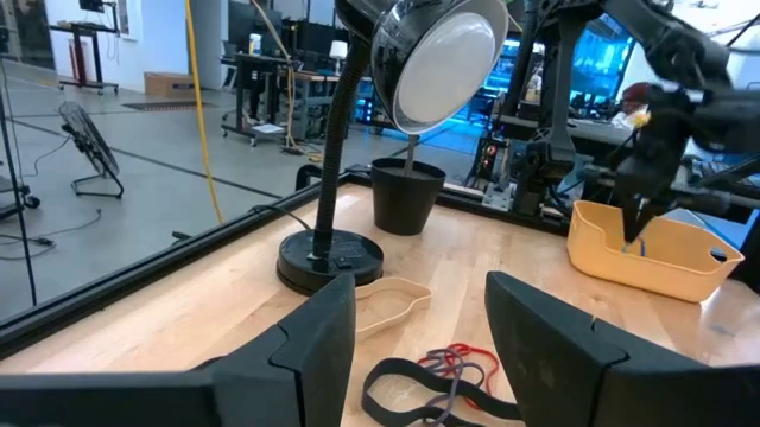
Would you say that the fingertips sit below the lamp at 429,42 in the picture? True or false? true
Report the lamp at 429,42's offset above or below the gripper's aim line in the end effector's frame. 8.1 cm up
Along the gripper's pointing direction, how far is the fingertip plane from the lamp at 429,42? 21.2 cm
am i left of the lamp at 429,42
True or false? true
